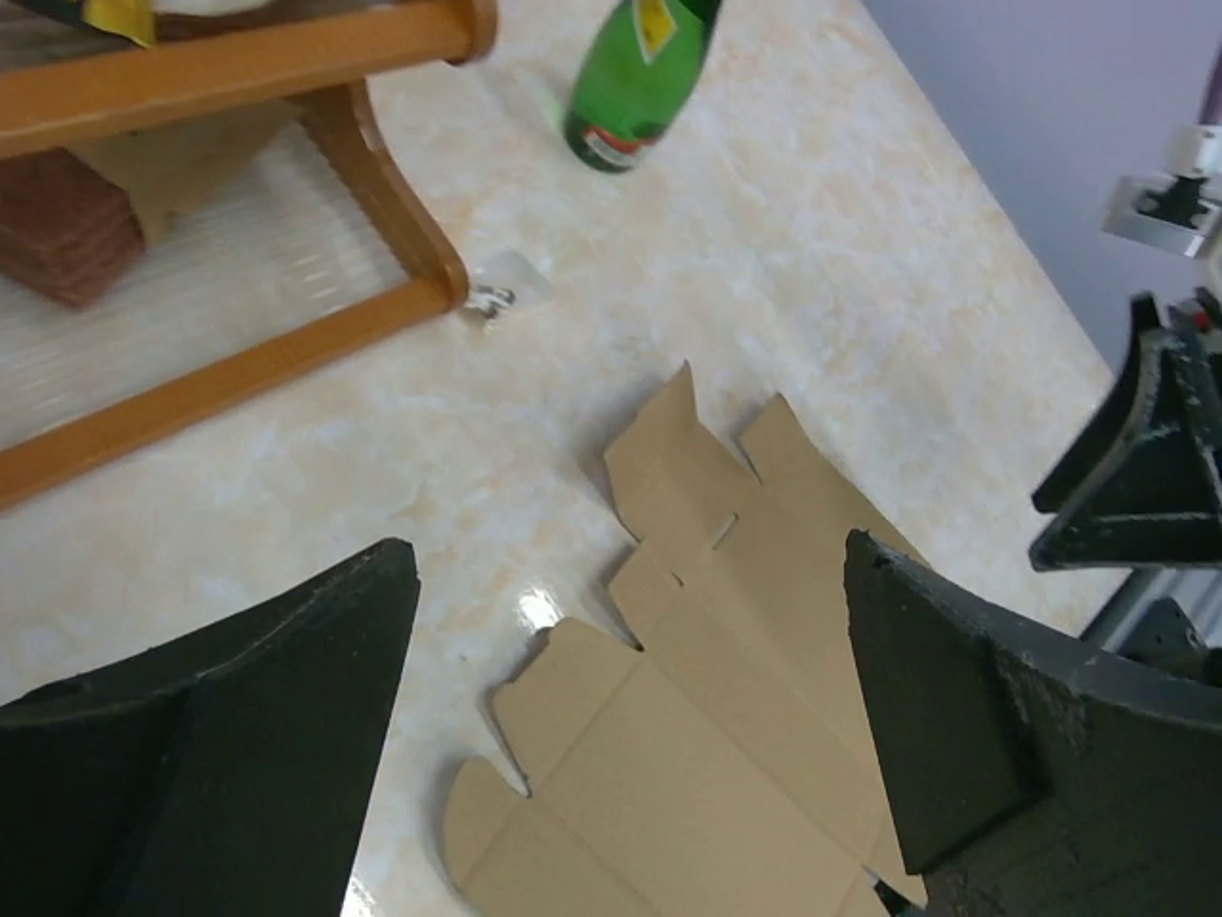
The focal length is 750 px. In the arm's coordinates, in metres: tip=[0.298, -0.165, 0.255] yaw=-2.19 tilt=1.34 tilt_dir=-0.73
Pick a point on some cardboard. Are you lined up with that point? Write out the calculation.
Cardboard: pixel (697, 765)
Where the gripper would land if it went straight down: (424, 700)
Offset right in the image ≈ 0.146 m
Offset up in the image ≈ -0.024 m
Image right, in the arm's axes = (cos(yaw), sin(yaw)) = (cos(-2.19), sin(-2.19)) = (-0.580, -0.814)
Image up, in the arm's axes = (-sin(yaw), cos(yaw)) = (0.814, -0.580)
Move = offset right · image right + offset up · image up = 0.146 · (-0.580, -0.814) + (-0.024) · (0.814, -0.580) = (-0.104, -0.105) m
Target = tip + move = (0.298, -0.165) + (-0.104, -0.105) = (0.194, -0.270) m
Length of the move = √((-0.104)² + (-0.105)²) = 0.148 m
Lined up (within 0.02 m)? 0.148 ≥ 0.02, so no
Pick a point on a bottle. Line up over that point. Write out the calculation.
Bottle: pixel (642, 65)
Where the gripper would land if it went straight down: (424, 700)
Offset right in the image ≈ 0.068 m
Offset up in the image ≈ 0.343 m
Image right, in the arm's axes = (cos(yaw), sin(yaw)) = (cos(-2.19), sin(-2.19)) = (-0.580, -0.814)
Image up, in the arm's axes = (-sin(yaw), cos(yaw)) = (0.814, -0.580)
Move = offset right · image right + offset up · image up = 0.068 · (-0.580, -0.814) + 0.343 · (0.814, -0.580) = (0.240, -0.254) m
Target = tip + move = (0.298, -0.165) + (0.240, -0.254) = (0.538, -0.419) m
Length of the move = √(0.240² + (-0.254)²) = 0.349 m
Lined up before the move (within 0.02 m)? 0.349 ≥ 0.02, so no
